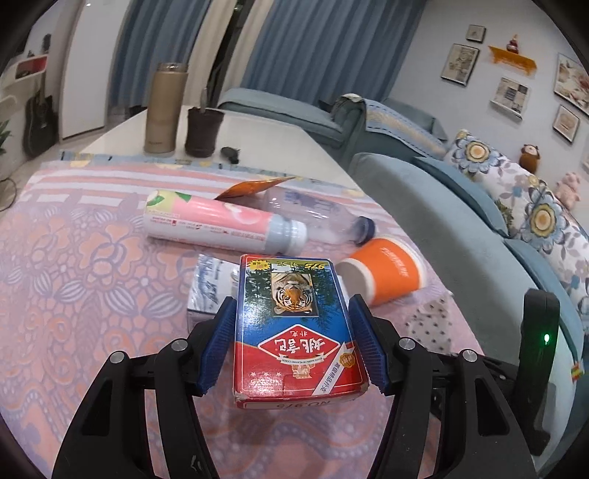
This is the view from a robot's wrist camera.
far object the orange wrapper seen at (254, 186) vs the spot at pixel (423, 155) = The spot at pixel (423, 155)
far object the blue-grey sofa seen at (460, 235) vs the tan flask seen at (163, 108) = The blue-grey sofa
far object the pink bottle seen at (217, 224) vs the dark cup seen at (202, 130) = The dark cup
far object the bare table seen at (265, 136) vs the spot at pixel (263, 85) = The spot at pixel (263, 85)
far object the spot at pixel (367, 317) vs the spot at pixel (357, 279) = The spot at pixel (357, 279)
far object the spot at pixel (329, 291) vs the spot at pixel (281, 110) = The spot at pixel (281, 110)
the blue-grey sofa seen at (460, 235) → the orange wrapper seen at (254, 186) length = 64 centimeters
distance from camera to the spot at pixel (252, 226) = 21 centimeters
